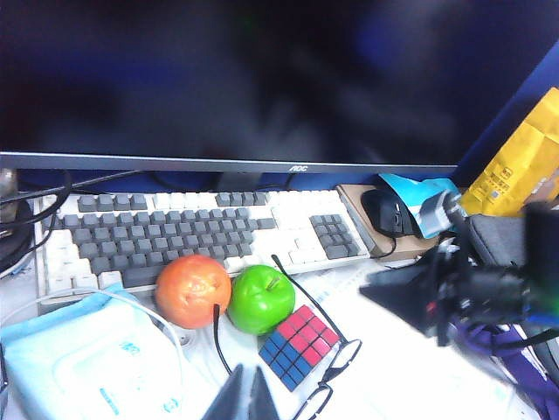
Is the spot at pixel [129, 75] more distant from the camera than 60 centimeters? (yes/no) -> No
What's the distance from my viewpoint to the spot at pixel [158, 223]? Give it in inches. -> Roughly 19.5 inches.
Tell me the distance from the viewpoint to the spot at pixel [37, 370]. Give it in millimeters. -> 336 millimeters.
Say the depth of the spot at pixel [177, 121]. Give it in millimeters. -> Depth: 346 millimeters.
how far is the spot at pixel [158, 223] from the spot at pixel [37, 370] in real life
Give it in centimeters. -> Close to 20.5 centimeters.
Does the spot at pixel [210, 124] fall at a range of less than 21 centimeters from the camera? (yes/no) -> No
